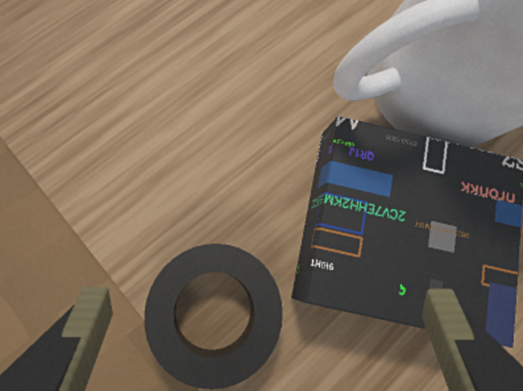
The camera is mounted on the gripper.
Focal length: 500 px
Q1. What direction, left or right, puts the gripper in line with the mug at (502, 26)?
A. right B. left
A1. A

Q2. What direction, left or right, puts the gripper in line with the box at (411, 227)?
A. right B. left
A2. A

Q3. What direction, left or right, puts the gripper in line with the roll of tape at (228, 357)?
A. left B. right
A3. A

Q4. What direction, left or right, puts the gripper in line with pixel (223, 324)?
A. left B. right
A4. A

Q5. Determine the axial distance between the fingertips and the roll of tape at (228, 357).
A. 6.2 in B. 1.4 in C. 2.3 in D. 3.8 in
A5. C

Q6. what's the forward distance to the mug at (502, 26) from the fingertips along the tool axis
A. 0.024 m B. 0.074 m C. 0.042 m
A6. B

